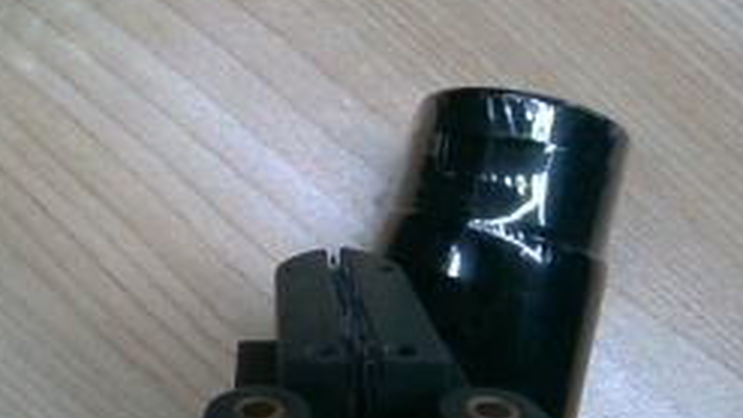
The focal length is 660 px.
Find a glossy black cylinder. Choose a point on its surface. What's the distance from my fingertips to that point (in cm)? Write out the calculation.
Where the fingertips would meet: pixel (330, 305), depth ≈ 11.2 cm
Glossy black cylinder: pixel (506, 239), depth ≈ 9.2 cm
Forward = object depth − fingertip depth = 9.2 − 11.2 = -2.0 cm
Right of the fingertips ≈ 2.3 cm
Down from the fingertips ≈ -1.0 cm
Distance = √(forward² + right² + down²) = √((-2.0)² + 2.3² + (-1.0)²) = 3.2 cm
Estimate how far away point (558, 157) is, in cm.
9.2
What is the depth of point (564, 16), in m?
0.146
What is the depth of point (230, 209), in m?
0.143
